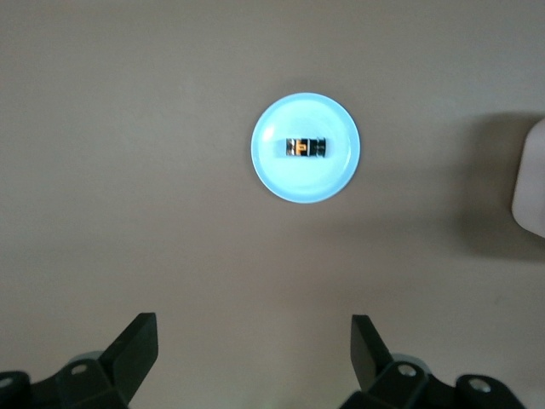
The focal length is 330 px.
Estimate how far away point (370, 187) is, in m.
0.588
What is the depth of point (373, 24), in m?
0.538
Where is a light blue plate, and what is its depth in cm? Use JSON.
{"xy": [305, 115], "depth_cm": 56.5}
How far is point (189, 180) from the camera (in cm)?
60.7
